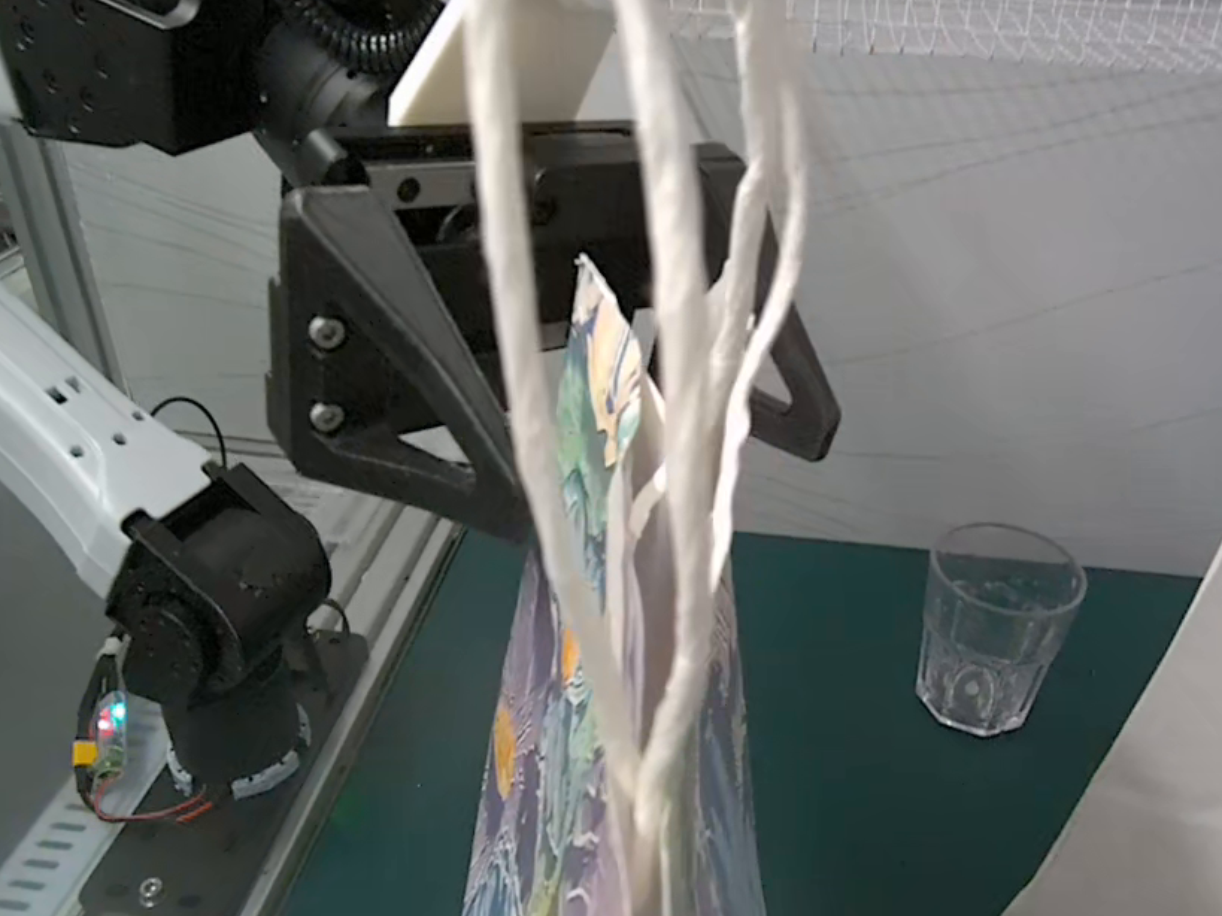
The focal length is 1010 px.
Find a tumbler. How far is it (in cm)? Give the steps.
Location: (997, 634)
Opposite edges: (922, 622), (1065, 639)
Apparent size = √((1065 - 922)² + (639 - 622)²) = 144 px
True size ≈ 7.6 cm
Distance = focal length · true size / apparent size = 1010 · 7.6 / 144 = 53.3 cm
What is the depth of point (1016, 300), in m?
0.650
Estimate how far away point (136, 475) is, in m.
0.421
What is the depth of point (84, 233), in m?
0.723
